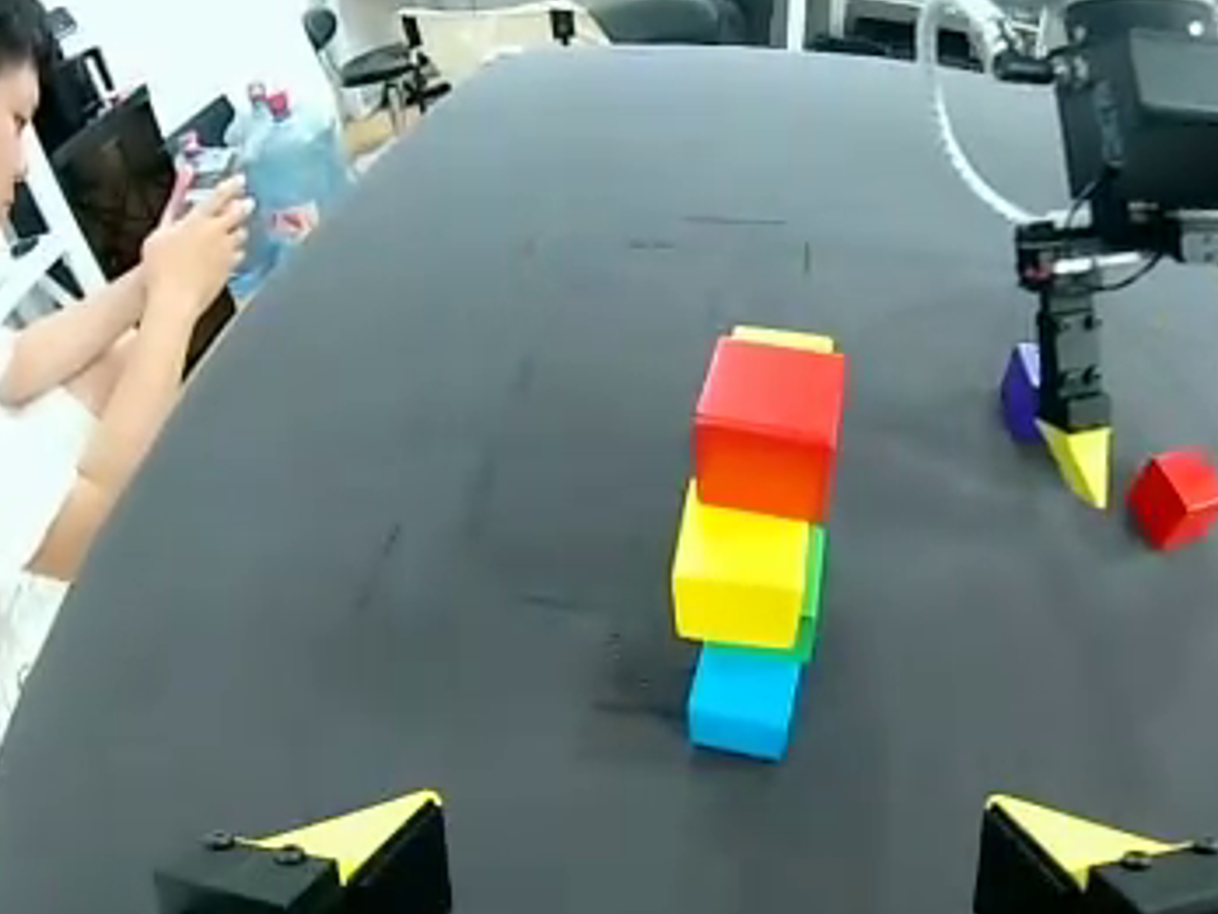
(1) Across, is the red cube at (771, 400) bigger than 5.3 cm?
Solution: No.
